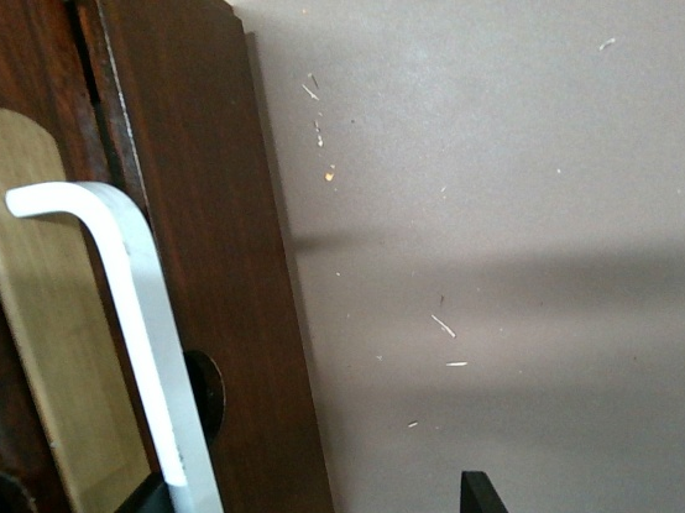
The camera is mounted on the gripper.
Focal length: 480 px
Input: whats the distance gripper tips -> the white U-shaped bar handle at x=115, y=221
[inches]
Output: about 4.2 inches
